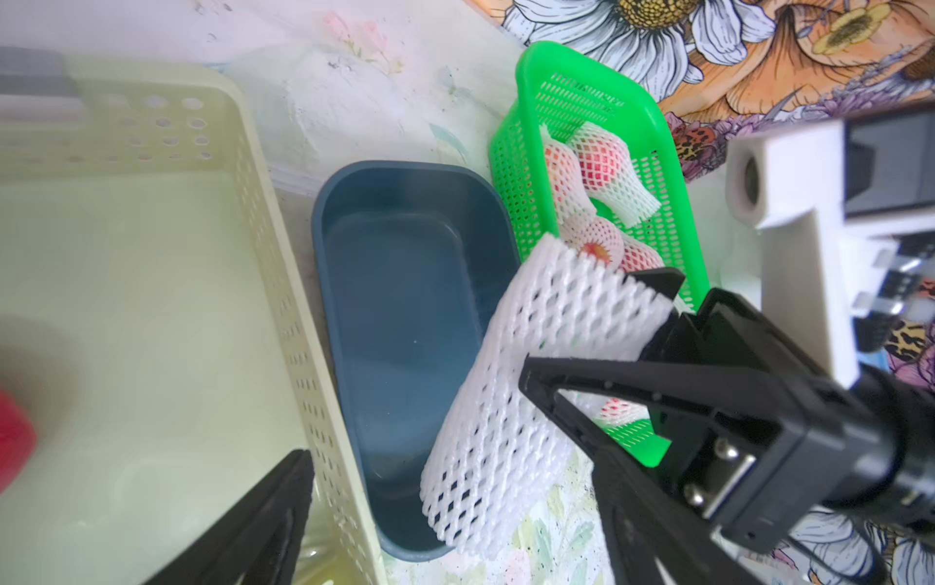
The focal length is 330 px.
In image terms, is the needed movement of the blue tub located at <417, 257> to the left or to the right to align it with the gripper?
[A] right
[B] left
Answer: [A] right
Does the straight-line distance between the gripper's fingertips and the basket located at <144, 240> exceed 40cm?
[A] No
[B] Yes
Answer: [A] No
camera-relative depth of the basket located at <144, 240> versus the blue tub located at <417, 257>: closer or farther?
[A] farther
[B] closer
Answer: [B] closer
